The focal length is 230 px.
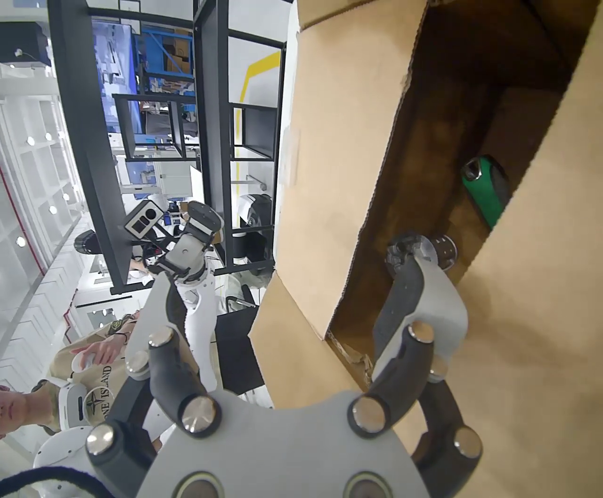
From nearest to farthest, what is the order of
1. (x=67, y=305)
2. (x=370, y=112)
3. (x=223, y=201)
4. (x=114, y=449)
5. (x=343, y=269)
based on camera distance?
1. (x=114, y=449)
2. (x=370, y=112)
3. (x=343, y=269)
4. (x=223, y=201)
5. (x=67, y=305)

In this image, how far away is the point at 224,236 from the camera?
749 mm

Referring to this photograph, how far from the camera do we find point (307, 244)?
8.07 inches

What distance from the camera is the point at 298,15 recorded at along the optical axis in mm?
153

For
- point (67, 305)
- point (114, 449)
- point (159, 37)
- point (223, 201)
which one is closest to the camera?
point (114, 449)

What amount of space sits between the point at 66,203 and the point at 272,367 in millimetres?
6133

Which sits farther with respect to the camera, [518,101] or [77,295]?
[77,295]

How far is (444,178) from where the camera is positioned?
0.743ft

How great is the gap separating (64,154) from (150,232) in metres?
5.56

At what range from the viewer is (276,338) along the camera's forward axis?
268mm

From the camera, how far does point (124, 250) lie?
2.258 feet

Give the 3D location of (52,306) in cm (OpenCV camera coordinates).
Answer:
(-400.9, 104.5, 355.0)

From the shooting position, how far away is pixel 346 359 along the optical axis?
18.7cm

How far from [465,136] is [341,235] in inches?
6.85

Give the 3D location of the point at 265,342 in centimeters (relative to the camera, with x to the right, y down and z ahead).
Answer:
(-3.5, 12.6, 28.7)

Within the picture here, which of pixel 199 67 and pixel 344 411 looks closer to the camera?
pixel 344 411

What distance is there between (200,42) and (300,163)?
30.36 inches

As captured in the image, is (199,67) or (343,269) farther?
(199,67)

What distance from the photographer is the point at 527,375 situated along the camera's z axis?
7.1 cm

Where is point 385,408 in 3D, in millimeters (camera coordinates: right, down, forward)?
(24, 42, 57)

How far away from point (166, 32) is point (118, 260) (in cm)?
258.9

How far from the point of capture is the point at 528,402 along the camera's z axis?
71 millimetres

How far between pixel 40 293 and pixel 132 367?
528.3 centimetres
